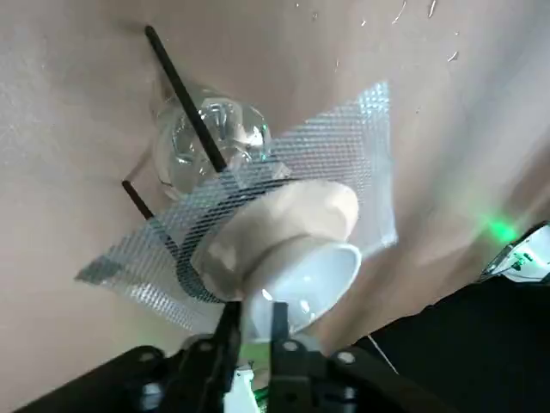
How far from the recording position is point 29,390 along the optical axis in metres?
0.355

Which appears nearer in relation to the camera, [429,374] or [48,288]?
[48,288]

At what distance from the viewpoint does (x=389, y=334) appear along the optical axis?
95.9 centimetres

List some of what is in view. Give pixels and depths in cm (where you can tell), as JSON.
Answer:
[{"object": "crucible", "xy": [314, 271], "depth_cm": 14.7}, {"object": "glass vessel", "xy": [182, 151]}, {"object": "tripod", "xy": [185, 95], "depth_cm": 16.2}, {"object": "wire gauze", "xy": [344, 155]}]

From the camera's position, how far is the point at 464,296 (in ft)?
3.496

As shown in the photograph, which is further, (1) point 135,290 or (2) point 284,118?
(2) point 284,118

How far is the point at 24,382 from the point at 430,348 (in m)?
0.952

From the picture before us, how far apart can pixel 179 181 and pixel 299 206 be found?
3.80 inches

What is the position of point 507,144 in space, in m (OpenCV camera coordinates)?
(0.357, -0.104, 0.510)

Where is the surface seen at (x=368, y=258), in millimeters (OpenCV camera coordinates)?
(151, 78, 550)

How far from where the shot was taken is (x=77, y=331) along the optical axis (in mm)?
330

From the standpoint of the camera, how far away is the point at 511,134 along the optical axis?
0.496m

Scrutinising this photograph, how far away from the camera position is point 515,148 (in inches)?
21.12

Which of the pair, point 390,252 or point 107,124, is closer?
point 107,124

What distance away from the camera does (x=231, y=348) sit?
0.123 metres

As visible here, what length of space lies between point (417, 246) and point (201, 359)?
0.592 m

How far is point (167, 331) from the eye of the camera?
0.408 metres

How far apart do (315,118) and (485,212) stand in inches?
27.59
